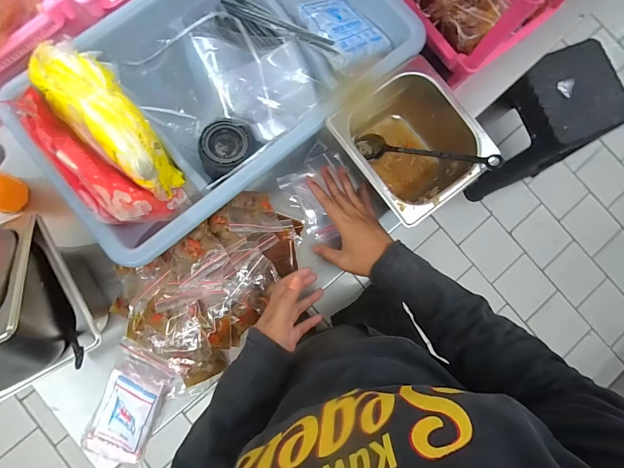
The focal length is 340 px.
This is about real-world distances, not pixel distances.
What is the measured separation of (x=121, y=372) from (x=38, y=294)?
14.8cm

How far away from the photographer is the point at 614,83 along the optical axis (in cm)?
95.8

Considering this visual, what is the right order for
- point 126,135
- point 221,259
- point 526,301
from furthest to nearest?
point 526,301 > point 221,259 > point 126,135

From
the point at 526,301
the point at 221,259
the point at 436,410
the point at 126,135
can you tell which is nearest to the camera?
the point at 436,410

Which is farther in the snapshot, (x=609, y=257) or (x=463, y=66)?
(x=609, y=257)

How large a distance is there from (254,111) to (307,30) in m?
0.155

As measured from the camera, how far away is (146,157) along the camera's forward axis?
1.187 ft

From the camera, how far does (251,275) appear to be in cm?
46.2

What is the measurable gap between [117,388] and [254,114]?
0.409 meters

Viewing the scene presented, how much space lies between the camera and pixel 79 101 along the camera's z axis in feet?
1.175

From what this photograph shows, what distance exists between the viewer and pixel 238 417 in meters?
0.321

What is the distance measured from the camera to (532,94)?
38.01 inches

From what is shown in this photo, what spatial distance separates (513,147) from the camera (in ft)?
4.209

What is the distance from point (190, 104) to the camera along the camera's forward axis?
0.490m

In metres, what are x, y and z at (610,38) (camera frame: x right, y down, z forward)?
(1.334, -0.874, 1.508)

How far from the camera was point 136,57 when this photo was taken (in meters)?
0.475

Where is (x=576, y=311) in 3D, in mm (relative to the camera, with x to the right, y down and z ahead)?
(1064, 311, 1361)

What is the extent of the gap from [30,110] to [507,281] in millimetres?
1501

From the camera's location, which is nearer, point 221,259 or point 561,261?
point 221,259

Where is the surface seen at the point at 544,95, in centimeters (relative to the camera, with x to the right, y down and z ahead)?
(66.2, -39.5, 96.4)

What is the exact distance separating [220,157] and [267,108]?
9.6 centimetres

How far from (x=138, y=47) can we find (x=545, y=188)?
4.995 feet

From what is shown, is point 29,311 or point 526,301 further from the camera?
point 526,301
